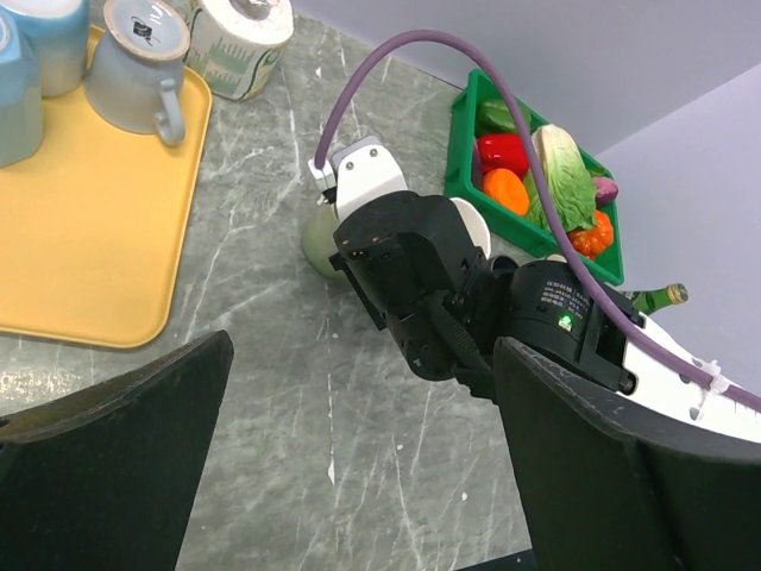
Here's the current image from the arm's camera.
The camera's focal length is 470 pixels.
The Euclidean distance from the gripper fingertips to the light blue mug located at 54,24 is 38.7 cm.
The approach depth from the fingertips to the yellow tray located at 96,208 is about 23.1 cm.
Along where the gripper points, the separation between its tips and the pale grey mug located at 133,82 is 31.0 cm.
The lateral offset of the pale grey mug located at 133,82 from the gripper fingertips is 21.2 cm left.
Relative to the jaws, the side-to-side position of the yellow tray is 24.8 cm left.
